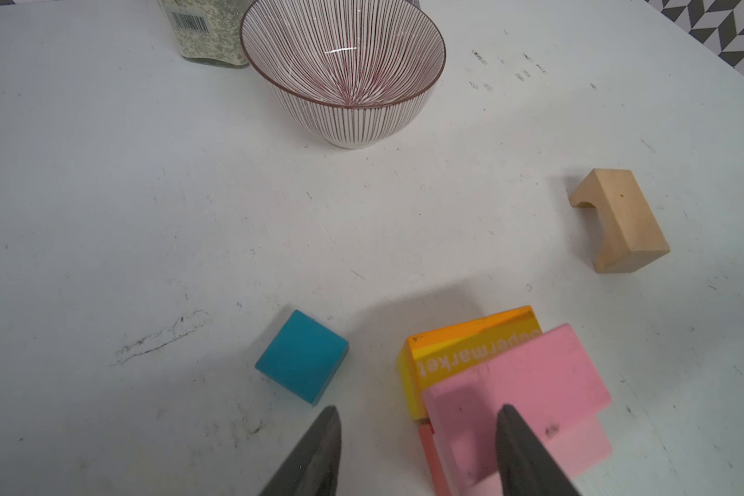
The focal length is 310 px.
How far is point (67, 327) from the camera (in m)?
0.145
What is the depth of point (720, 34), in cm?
42.6
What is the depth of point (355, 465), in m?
0.138
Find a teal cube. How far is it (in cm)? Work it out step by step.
Position in the image: (302, 356)
Edges: (275, 337), (333, 375)
Span in the image = sqrt((333 - 275)^2 + (375 - 337)^2) = 69 px
Physical span: about 3.2 cm
Depth = focal length * physical span / span in the image = 310 * 3.2 / 69 = 14.4 cm
